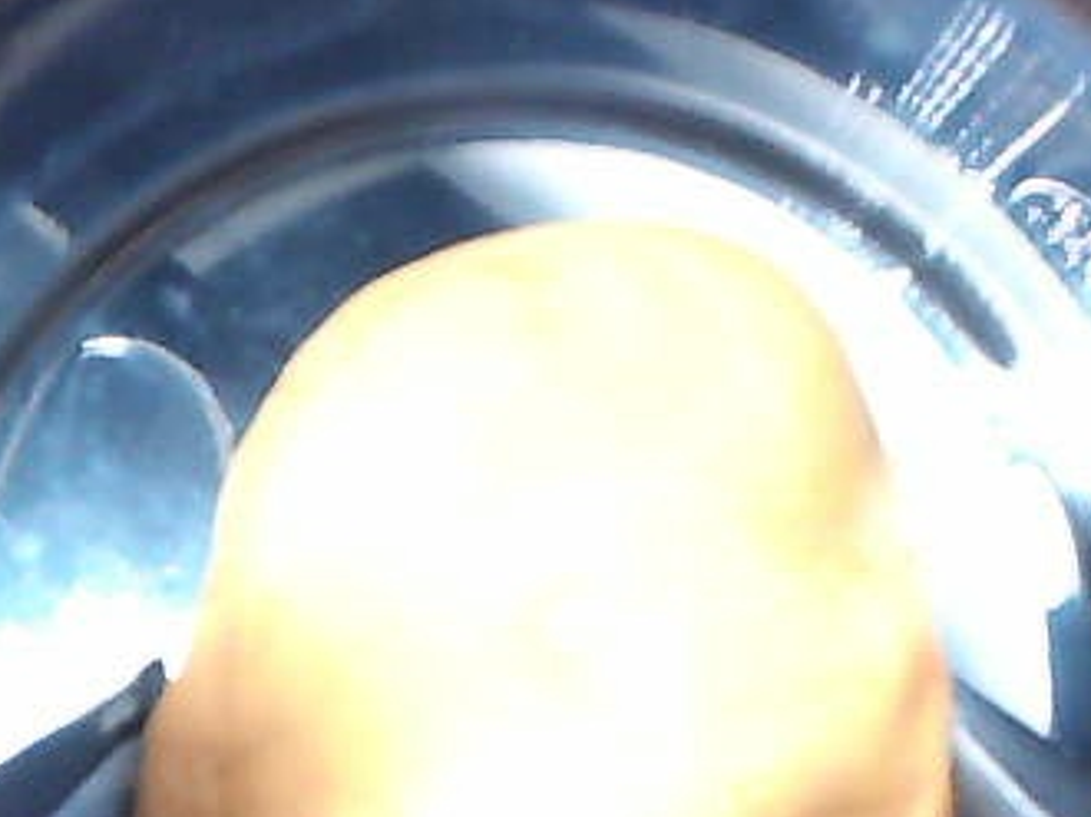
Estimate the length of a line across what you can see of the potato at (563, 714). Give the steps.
Physical span ≈ 5.8 cm
Edge pixels: (157, 714), (950, 714)
Apparent span = 950 - 157 = 793 px
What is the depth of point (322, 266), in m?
0.178
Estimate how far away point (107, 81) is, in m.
0.160
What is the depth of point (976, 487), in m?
0.173
